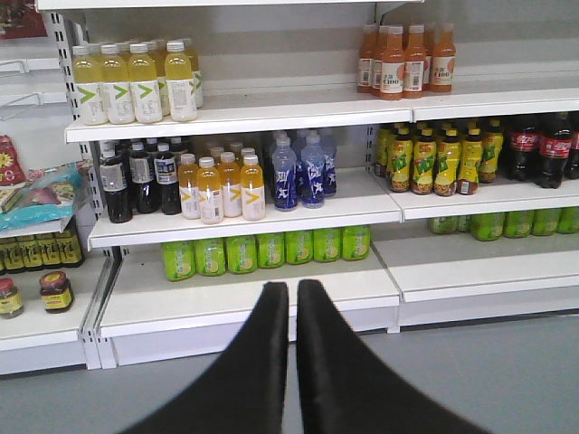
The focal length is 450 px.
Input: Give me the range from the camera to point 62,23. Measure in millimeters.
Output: Estimated at 1304 mm.
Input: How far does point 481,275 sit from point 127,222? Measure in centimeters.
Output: About 111.7 cm.
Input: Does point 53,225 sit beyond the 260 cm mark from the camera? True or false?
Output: False.
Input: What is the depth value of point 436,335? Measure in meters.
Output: Looks like 1.447 m.
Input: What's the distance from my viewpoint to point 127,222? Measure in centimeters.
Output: Point 127,222 sits about 130.2 cm away.
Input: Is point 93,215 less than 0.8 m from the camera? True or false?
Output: False.
